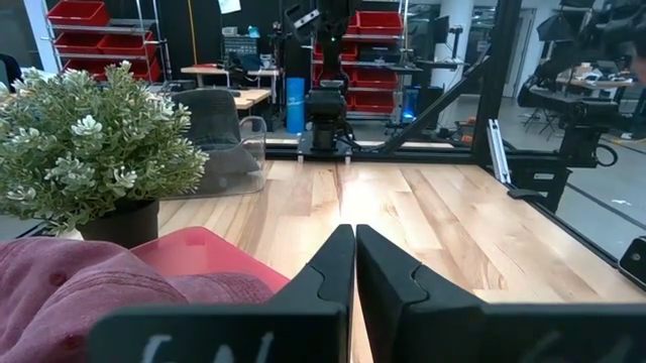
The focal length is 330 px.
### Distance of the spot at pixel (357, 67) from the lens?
5.090 m, roughly.

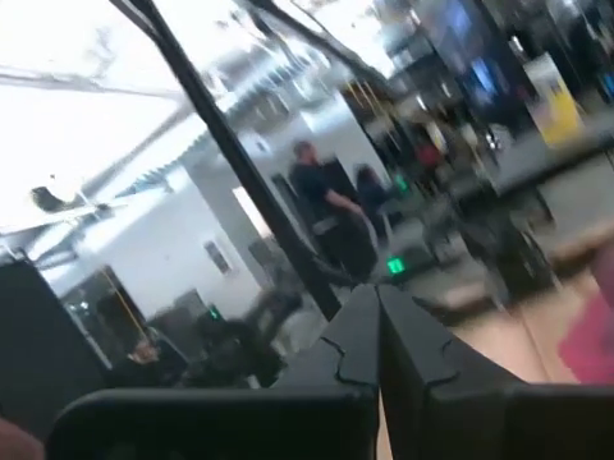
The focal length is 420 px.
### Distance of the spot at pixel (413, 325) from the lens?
0.079 m, roughly.

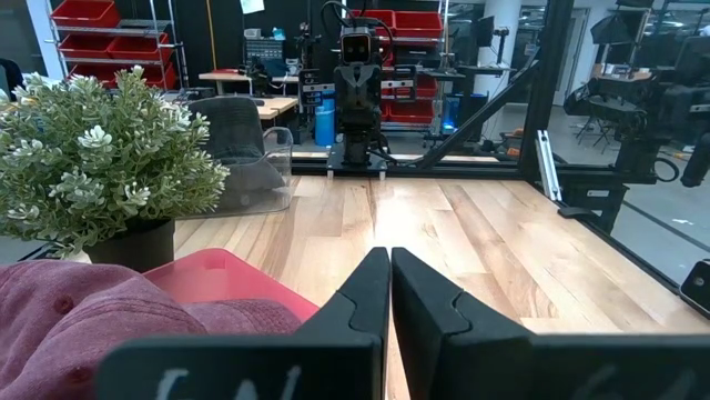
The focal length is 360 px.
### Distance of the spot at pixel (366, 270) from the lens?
0.088 m, roughly.

